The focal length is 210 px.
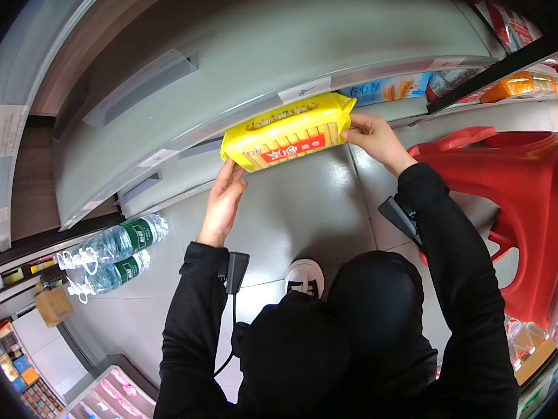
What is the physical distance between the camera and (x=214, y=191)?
324 mm

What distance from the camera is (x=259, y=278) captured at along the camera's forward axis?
62.5cm

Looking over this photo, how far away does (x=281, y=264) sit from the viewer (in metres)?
0.612

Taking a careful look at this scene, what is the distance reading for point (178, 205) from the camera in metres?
0.655

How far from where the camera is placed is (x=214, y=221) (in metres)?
0.312

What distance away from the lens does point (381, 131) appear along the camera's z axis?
27.0 centimetres

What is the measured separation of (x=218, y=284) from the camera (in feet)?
1.022

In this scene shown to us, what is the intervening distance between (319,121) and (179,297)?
1.079 ft

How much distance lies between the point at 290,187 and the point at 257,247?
193 mm

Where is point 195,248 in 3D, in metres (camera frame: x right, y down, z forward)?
(-0.126, 0.060, 0.303)

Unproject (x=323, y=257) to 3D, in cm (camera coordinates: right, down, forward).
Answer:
(12.7, 13.9, 59.4)

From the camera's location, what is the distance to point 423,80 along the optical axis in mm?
298

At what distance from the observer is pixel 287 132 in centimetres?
31.0

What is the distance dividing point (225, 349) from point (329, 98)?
1.383ft

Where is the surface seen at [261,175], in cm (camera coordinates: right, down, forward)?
(-4.6, -8.8, 56.0)

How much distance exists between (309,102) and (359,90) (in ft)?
0.383
